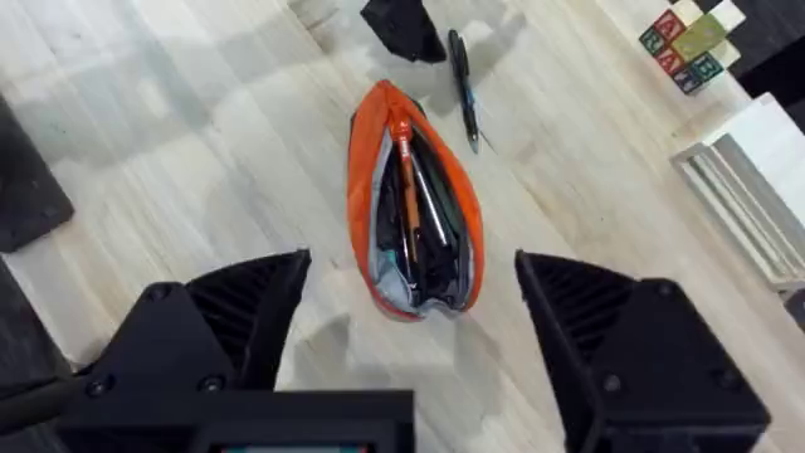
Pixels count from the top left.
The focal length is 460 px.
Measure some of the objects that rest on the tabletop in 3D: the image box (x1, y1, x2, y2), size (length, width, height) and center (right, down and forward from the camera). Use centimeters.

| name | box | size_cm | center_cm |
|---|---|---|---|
| orange pencil case | [347, 81, 484, 321] | [20.4, 10.5, 9.8] | [0.2, -2.0, 42.5] |

